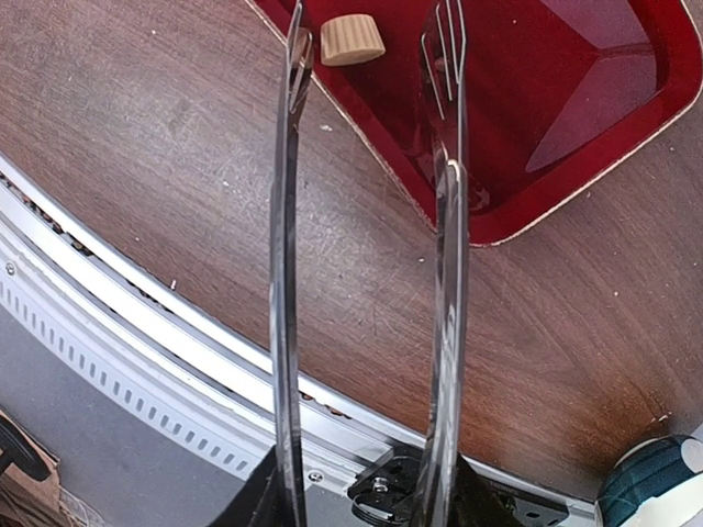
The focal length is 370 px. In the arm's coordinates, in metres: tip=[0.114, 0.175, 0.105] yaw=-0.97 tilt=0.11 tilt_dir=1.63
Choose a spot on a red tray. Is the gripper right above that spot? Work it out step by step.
Red tray: at (577, 81)
Where the gripper would land: (380, 301)
Offset right in the image ≈ 0.090 m
Offset up in the image ≈ 0.110 m
Image right, in the arm's axes = (cos(yaw), sin(yaw)) = (cos(-0.97), sin(-0.97)) = (0.565, -0.825)
Image up, in the arm's axes = (-sin(yaw), cos(yaw)) = (0.825, 0.565)
Move = offset right · image right + offset up · image up = 0.090 · (0.565, -0.825) + 0.110 · (0.825, 0.565) = (0.142, -0.012) m
Goal = tip + move = (0.114, 0.175) + (0.142, -0.012) = (0.256, 0.163) m
Length of the move = √(0.142² + (-0.012)²) = 0.143 m
Lined up (within 0.02 m)? 0.143 ≥ 0.02, so no
